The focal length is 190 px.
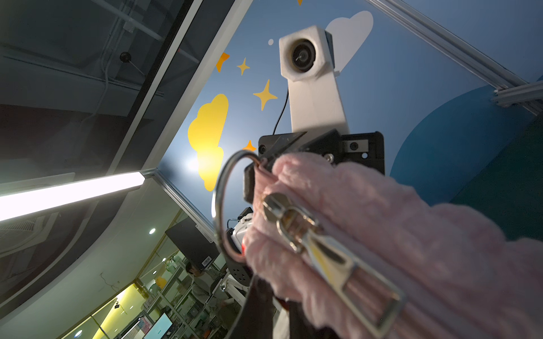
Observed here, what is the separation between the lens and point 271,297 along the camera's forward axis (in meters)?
0.08

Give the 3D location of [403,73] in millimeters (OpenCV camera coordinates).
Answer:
(427, -258, 620)

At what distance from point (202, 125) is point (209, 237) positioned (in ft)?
1.56

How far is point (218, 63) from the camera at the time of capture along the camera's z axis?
81.5 cm

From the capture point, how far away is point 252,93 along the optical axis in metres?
0.78

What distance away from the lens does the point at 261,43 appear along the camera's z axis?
0.76 m

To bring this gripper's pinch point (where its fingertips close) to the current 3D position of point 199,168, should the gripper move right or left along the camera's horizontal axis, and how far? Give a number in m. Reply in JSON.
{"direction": "left", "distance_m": 0.333}

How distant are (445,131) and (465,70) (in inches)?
6.92

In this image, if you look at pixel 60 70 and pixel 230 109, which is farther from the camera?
pixel 60 70

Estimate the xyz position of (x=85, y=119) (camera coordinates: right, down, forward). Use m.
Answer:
(-2.067, -0.399, 2.098)

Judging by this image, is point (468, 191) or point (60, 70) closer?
point (468, 191)

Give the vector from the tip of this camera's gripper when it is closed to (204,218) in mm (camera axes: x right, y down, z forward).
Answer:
(-309, 207, 776)

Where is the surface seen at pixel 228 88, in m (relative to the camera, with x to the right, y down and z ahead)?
(-0.183, -0.274, 0.805)

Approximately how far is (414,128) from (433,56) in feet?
0.70

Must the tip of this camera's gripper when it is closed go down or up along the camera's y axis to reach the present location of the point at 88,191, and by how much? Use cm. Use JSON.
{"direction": "down", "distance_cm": 5.2}

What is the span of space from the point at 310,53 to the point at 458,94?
70.6 centimetres

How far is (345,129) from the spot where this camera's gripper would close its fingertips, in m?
0.10

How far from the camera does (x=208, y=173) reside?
852mm

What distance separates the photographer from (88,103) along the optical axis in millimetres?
2023

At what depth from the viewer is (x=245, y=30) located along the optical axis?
776 millimetres

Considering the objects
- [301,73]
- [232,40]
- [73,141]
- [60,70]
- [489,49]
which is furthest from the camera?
[73,141]

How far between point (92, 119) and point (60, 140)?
34.6cm

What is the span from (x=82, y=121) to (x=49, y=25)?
874mm

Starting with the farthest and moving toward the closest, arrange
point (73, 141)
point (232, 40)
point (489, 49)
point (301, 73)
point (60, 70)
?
point (73, 141) > point (60, 70) > point (232, 40) > point (489, 49) > point (301, 73)

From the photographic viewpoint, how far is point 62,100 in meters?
1.83

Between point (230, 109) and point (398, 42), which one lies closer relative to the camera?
point (398, 42)

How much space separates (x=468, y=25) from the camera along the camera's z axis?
543 millimetres
